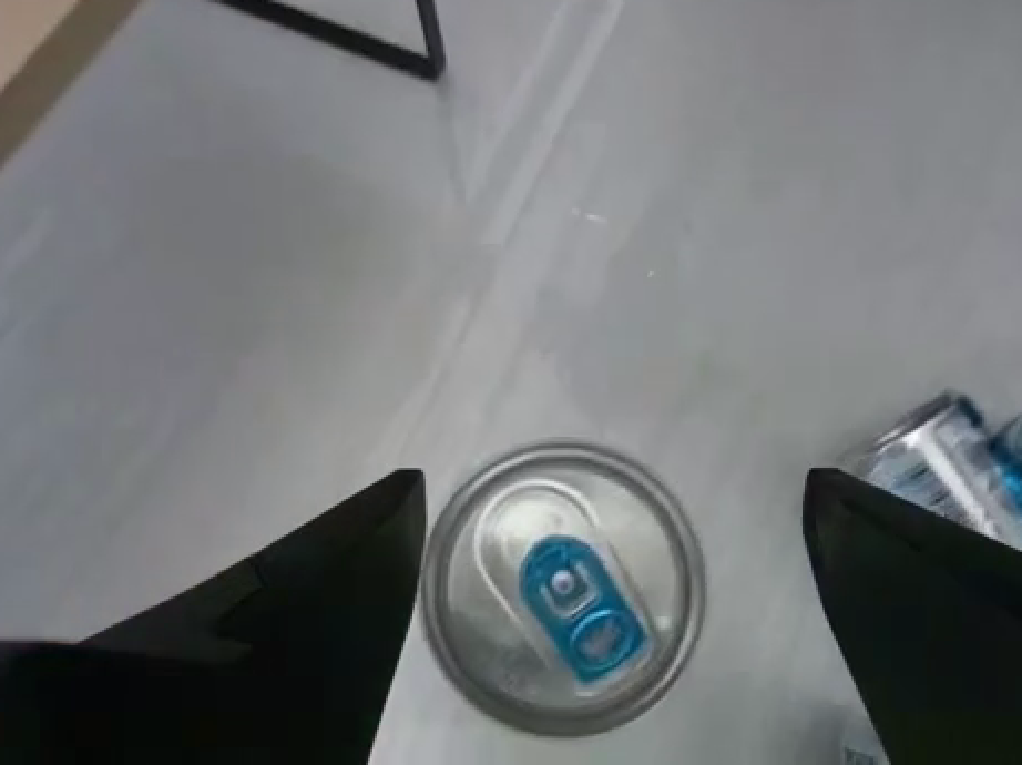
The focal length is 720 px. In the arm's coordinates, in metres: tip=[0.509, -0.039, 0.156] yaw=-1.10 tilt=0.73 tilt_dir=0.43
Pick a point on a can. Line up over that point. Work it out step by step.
Can: pixel (564, 566)
Spot straight below the gripper: (595, 525)
Offset right in the image ≈ -0.005 m
Offset up in the image ≈ -0.008 m
Image right, in the arm's axes = (cos(yaw), sin(yaw)) = (cos(-1.10), sin(-1.10)) = (0.454, -0.891)
Image up, in the arm's axes = (-sin(yaw), cos(yaw)) = (0.891, 0.454)
Move = offset right · image right + offset up · image up = -0.005 · (0.454, -0.891) + (-0.008) · (0.891, 0.454) = (-0.009, 0.001) m
Target = tip + move = (0.509, -0.039) + (-0.009, 0.001) = (0.500, -0.038) m
Distance to move = √((-0.009)² + 0.001²) = 0.009 m
Already lined up (within 0.02 m)? 0.009 < 0.02, so yes
